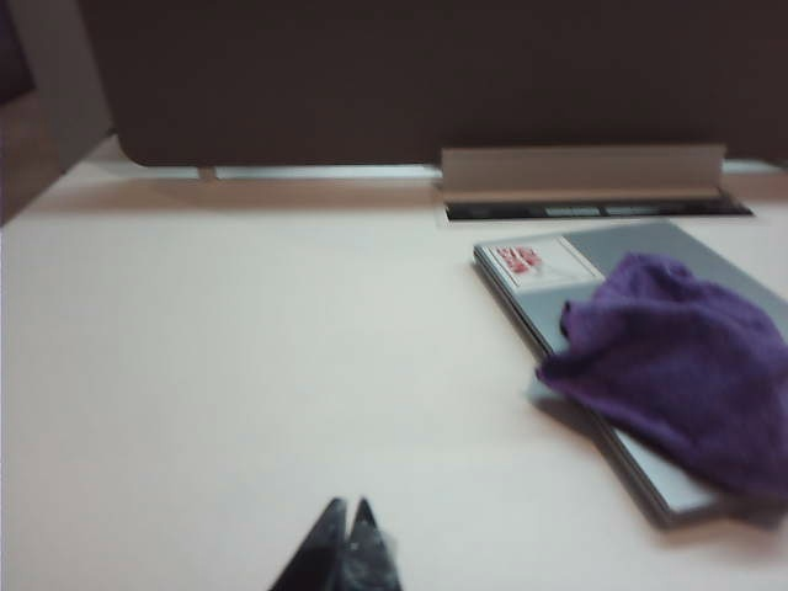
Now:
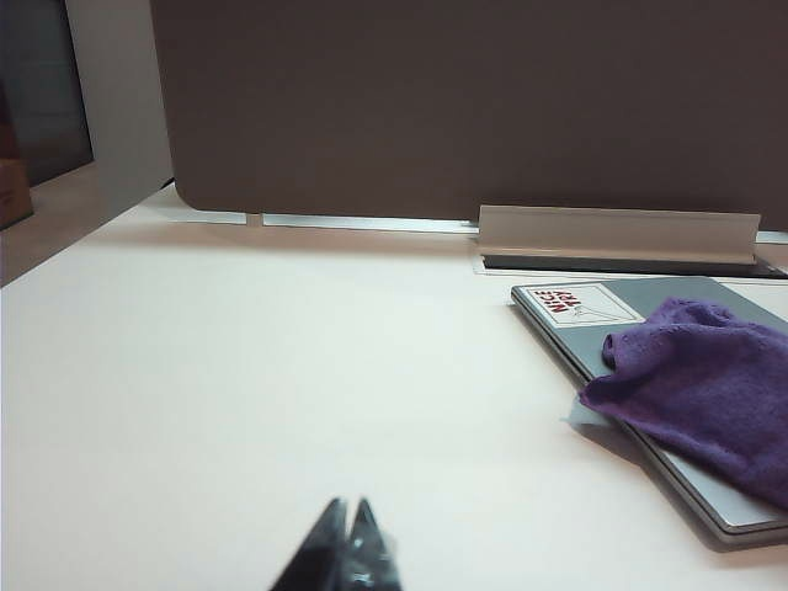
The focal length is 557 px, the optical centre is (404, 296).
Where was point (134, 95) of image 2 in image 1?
[69, 19]
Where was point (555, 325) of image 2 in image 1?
[516, 290]
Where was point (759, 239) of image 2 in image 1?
[724, 170]
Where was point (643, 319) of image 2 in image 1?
[602, 277]
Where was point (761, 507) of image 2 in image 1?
[703, 487]
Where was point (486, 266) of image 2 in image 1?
[450, 217]
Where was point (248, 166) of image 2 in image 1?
[193, 120]
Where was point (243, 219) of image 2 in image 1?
[195, 174]
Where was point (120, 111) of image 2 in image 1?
[55, 38]
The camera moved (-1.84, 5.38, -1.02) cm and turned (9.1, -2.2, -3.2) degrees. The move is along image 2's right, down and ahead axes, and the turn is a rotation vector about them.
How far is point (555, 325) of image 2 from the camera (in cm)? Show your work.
Match in image 1: (516, 290)
Lens distortion: small
With the camera's turn undone = (516, 290) rotated by (-9.1, 2.2, 3.2) degrees = (538, 386)
Shift in y = 386 − 325 = 61 px
Pixels from centre = 386 − 296 = 90 px
Depth = (focal length × move down − pixels from centre × move ahead) / shift = (557 × 5.38 − 90 × (-1.02)) / 61 = (2996.66 − (-91.8)) / 61 = 3088.46 / 61 = 50.6 cm
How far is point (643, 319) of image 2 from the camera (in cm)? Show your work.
Match in image 1: (602, 277)
Lens distortion: small
With the camera's turn undone = (602, 277) rotated by (-9.1, 2.2, 3.2) degrees = (627, 378)
Shift in y = 378 − 319 = 59 px
Pixels from centre = 378 − 296 = 82 px
Depth = (focal length × move down − pixels from centre × move ahead) / shift = (557 × 5.38 − 82 × (-1.02)) / 59 = (2996.66 − (-83.64)) / 59 = 3080.3 / 59 = 52.2 cm
